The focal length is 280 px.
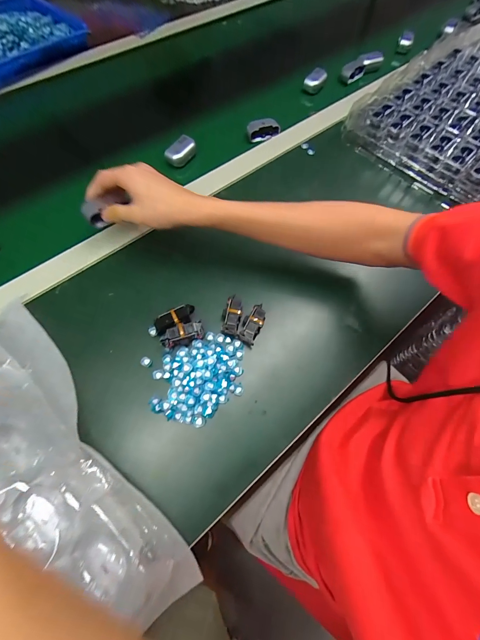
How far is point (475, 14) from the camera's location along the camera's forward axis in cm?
75.8

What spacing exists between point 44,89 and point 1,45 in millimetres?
97

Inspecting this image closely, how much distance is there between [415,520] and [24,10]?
1.098m

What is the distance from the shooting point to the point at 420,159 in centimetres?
47.0

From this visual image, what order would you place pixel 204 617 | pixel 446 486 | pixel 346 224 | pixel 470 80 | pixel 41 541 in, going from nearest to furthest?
pixel 446 486
pixel 41 541
pixel 346 224
pixel 204 617
pixel 470 80

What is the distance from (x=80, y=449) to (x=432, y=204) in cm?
62.4

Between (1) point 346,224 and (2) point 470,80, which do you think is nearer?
(1) point 346,224

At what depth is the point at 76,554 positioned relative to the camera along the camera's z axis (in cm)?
24.5

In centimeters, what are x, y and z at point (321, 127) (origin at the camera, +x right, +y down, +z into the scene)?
(15.9, -37.6, 55.2)

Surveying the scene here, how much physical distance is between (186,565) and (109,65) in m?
0.885

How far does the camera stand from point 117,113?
675mm

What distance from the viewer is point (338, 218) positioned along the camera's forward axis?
32.6 centimetres

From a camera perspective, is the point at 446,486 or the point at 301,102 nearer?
the point at 446,486

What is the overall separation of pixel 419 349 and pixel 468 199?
293 mm

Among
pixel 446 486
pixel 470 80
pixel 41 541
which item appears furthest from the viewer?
pixel 470 80

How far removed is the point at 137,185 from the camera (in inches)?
13.06

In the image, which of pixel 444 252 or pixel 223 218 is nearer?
pixel 444 252

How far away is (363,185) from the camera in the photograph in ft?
1.671

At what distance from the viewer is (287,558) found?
0.423 metres

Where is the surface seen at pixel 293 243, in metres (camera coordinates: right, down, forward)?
(0.067, -0.096, 0.354)

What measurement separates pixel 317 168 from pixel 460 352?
0.400m

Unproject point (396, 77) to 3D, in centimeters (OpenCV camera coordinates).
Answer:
(30.5, -47.3, 55.2)

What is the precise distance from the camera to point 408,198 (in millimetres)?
499
